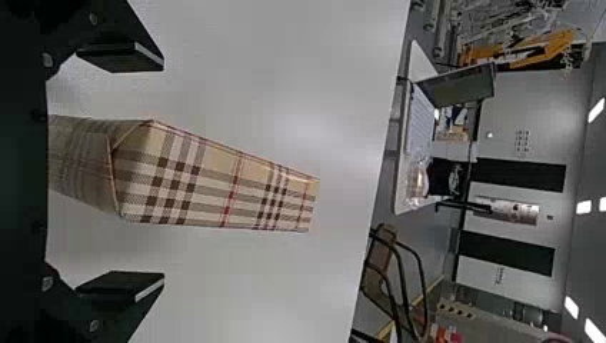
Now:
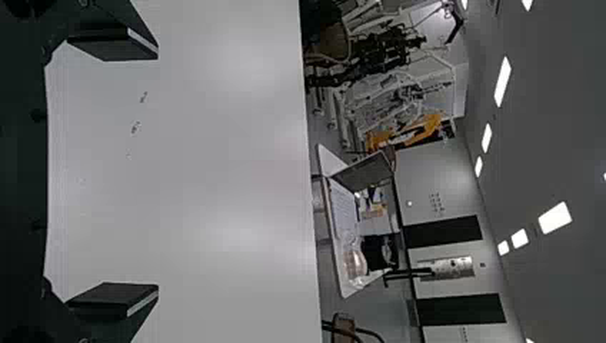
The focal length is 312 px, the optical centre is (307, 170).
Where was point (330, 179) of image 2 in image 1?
[415, 85]
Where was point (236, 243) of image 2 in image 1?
[292, 130]
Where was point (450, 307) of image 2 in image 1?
[496, 247]
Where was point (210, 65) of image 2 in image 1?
out of view
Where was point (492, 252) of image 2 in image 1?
[567, 208]
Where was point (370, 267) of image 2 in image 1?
[431, 191]
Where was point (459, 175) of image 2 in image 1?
[565, 116]
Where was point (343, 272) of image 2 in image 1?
[402, 189]
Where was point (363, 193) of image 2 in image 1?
[446, 111]
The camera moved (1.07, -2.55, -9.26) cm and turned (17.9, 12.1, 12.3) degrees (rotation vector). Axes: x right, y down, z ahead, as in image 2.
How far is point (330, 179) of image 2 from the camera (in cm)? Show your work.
Match in image 1: (415, 85)
Lens distortion: small
Without the rotation = (415, 85) rotated by (-17.9, -12.1, -12.3) degrees = (334, 173)
Parallax in y = 173 - 179 = -6 px, too small to triangulate
Depth ≈ 124.8 cm
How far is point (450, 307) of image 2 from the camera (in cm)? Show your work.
Match in image 1: (496, 247)
Lens distortion: small
Without the rotation = (496, 247) rotated by (-17.9, -12.1, -12.3) degrees = (452, 309)
Parallax in x = 452 - 450 = 2 px, too small to triangulate
Depth ≈ 933.8 cm
